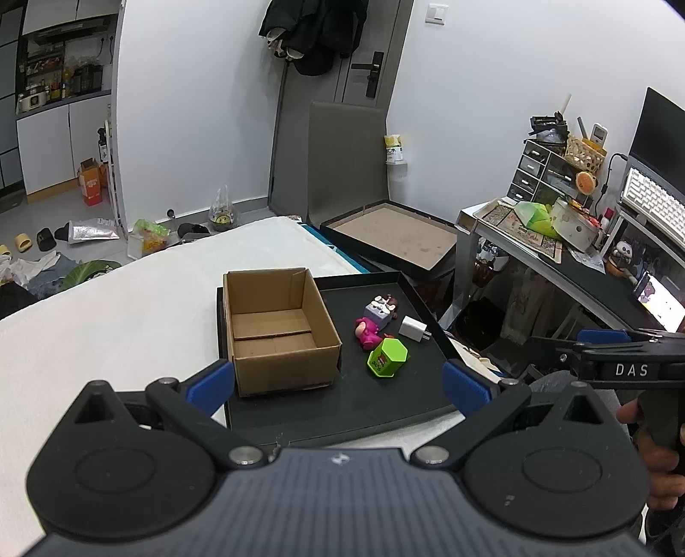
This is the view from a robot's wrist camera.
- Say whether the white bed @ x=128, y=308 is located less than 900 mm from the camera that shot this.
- yes
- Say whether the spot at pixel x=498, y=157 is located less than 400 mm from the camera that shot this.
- no
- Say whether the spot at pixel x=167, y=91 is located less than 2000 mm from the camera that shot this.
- yes
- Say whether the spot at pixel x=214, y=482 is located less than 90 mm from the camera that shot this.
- yes
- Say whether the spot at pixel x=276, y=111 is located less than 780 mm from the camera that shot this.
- no
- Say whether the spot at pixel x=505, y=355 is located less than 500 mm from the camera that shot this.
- no
